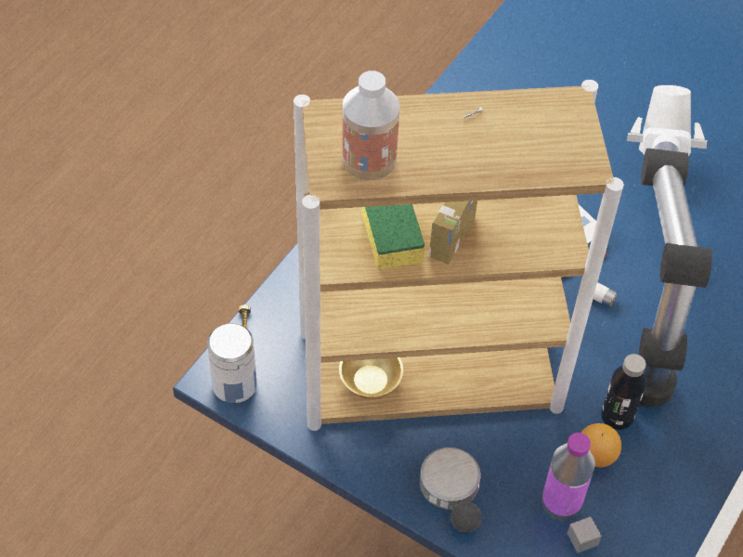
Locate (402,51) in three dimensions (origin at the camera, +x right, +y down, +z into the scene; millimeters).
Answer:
(76, -553, 3421)

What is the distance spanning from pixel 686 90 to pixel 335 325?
748 millimetres

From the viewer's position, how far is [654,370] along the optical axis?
2037 mm

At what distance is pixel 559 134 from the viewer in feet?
5.601

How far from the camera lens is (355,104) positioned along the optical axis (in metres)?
1.581

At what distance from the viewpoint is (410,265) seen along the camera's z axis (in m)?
1.796

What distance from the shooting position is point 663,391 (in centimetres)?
206.8

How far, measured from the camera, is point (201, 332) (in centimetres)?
293.0

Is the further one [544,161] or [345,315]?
[345,315]

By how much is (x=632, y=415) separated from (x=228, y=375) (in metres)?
0.588

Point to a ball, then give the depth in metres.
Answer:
(465, 517), 1.935 metres

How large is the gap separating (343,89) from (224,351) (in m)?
1.471

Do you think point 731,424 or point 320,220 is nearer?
point 320,220

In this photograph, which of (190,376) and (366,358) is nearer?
(366,358)

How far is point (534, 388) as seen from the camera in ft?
6.849

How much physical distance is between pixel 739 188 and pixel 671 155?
351 mm

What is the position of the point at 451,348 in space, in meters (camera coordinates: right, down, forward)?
(0.110, 0.096, 1.926)

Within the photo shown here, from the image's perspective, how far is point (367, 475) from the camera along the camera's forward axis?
2.014 metres
